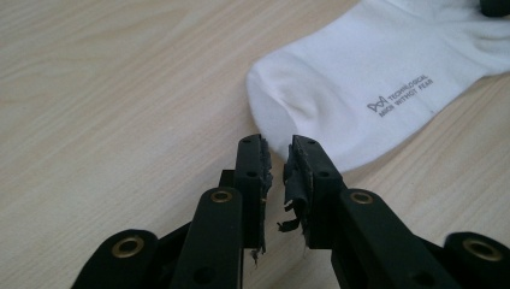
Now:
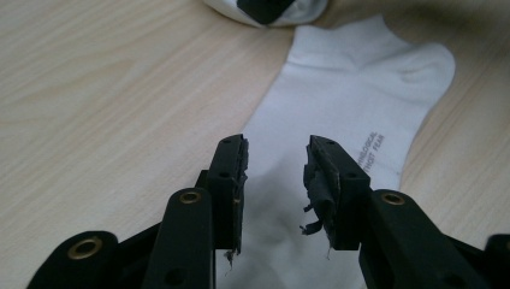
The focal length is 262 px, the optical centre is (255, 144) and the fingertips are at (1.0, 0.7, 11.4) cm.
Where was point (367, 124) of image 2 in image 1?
[422, 67]
